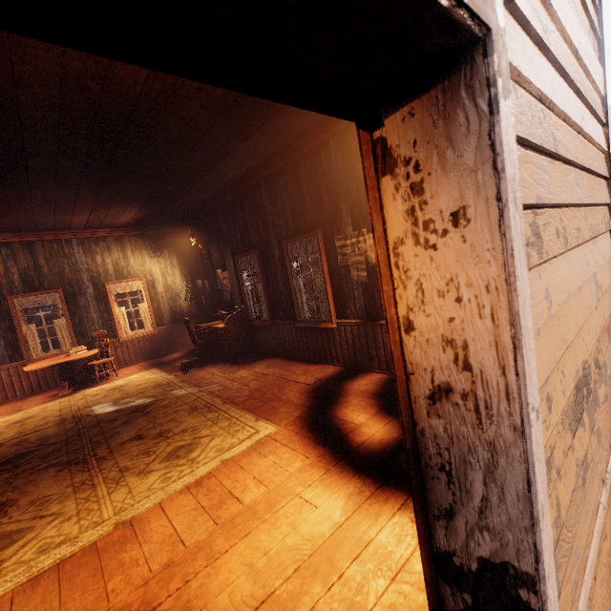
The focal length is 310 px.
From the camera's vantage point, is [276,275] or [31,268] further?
[31,268]

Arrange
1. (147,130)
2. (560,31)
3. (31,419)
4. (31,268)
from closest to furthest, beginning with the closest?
(560,31) → (147,130) → (31,419) → (31,268)

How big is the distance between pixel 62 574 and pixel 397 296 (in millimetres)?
3159

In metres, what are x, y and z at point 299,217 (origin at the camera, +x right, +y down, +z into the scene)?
(-0.11, -1.62, 5.61)

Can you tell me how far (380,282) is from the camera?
0.80 m

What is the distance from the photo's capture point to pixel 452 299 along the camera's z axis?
0.68m

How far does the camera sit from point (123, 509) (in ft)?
9.00

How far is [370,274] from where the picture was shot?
468 cm

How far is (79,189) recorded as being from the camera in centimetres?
546

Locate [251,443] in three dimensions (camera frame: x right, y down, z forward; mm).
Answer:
(-611, 1562, 3459)

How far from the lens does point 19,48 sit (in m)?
2.41

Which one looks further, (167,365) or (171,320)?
(171,320)

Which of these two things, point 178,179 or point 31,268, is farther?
point 31,268

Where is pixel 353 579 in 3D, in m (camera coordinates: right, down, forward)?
(0.29, 1.63, 1.82)

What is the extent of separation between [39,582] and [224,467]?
1476mm

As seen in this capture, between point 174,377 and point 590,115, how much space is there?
725 cm

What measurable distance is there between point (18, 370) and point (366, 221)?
8.85 metres

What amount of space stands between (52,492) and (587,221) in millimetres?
5194

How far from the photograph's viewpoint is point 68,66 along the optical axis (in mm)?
2670

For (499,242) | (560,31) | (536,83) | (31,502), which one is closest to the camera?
(499,242)

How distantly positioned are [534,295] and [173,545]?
2847mm

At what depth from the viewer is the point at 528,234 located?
1.06 m

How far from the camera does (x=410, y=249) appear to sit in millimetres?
729
